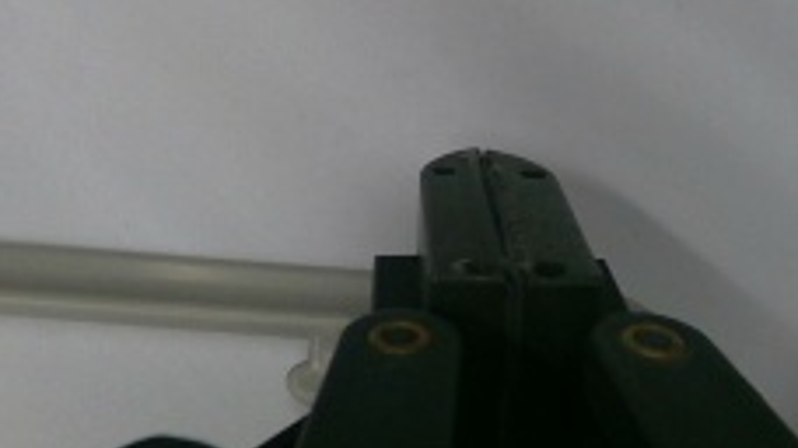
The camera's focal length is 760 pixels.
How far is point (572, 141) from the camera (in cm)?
12.1
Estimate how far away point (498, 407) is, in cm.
7.7
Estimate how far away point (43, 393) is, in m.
0.113
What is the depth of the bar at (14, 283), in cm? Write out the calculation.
Real span ≈ 1.1 cm
Endpoints: (13, 311), (18, 241)
Span in pixels = √((18 − 13)² + (311 − 241)²) = 70 px
Distance = focal length × real span / span in pixels = 760 × 1.1 / 70 = 11.9 cm
